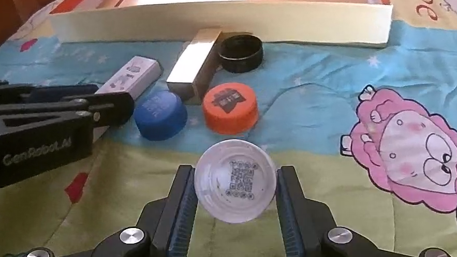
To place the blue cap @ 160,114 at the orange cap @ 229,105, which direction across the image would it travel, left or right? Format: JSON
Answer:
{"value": "right"}
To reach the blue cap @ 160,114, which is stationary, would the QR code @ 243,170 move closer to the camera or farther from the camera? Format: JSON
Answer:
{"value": "farther"}
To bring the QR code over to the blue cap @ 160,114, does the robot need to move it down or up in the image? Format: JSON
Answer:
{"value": "up"}
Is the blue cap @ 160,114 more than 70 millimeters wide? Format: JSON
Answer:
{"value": false}
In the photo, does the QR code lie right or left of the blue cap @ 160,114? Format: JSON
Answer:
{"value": "right"}
